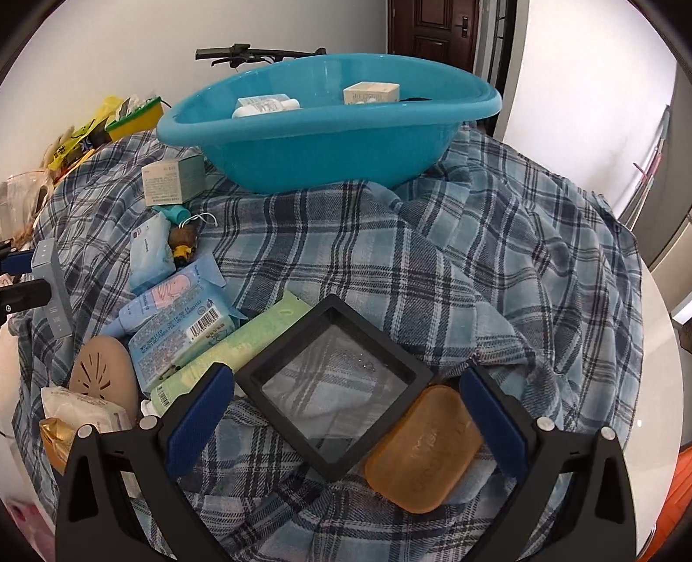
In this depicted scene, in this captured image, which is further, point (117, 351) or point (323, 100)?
point (323, 100)

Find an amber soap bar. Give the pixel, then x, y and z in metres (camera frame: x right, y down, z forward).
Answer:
[425,450], at (0.036, 0.076, 0.099)

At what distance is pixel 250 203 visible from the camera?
0.197 meters

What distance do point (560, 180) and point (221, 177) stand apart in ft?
1.354

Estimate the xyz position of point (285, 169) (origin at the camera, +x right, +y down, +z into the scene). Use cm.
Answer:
(-4.2, -7.7, 17.1)

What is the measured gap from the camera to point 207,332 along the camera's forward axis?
13.4 cm

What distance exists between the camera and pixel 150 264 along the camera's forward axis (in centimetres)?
16.3

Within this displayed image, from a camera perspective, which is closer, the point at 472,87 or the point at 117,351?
the point at 117,351

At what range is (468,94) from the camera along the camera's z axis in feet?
0.666

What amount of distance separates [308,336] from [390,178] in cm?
13.7

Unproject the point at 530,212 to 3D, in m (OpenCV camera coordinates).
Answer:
(0.171, -0.065, 0.201)

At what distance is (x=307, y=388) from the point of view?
123mm

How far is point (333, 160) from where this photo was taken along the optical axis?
165 millimetres

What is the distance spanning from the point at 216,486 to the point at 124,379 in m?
0.083

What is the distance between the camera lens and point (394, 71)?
0.948 feet

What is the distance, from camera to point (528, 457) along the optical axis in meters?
0.049

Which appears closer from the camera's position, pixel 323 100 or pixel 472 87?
pixel 472 87

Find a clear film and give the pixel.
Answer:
(335, 389)

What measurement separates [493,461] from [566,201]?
27.6cm
